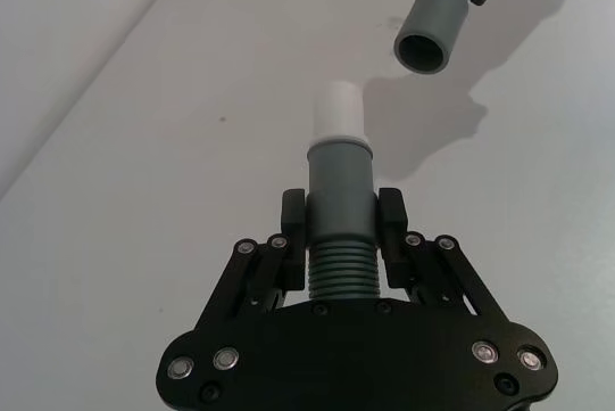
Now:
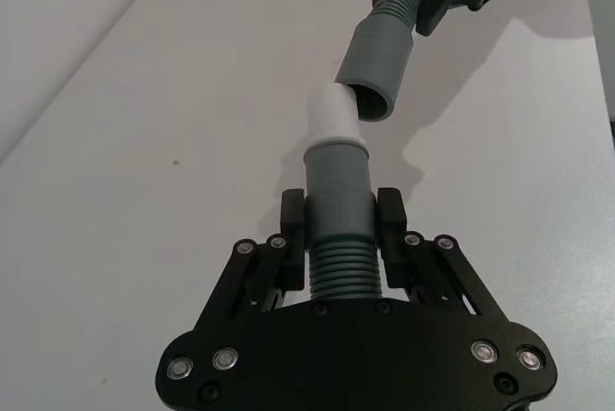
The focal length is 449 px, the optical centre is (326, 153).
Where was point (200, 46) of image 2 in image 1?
[242, 15]
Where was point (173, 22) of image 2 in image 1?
out of view
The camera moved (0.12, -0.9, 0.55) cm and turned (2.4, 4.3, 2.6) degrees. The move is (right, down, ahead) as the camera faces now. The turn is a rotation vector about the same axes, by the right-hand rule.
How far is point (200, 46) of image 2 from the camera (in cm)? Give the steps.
In image 1: (242, 15)
Lens distortion: small
With the camera's turn undone = (242, 15) rotated by (-2.4, -4.3, -2.6) degrees = (202, 38)
Parallax in y = 38 − 46 = -8 px, too small to triangulate
Depth ≈ 44.7 cm
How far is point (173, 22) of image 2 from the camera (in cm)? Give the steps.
In image 1: out of view, so can't triangulate
Depth ≈ 48.1 cm
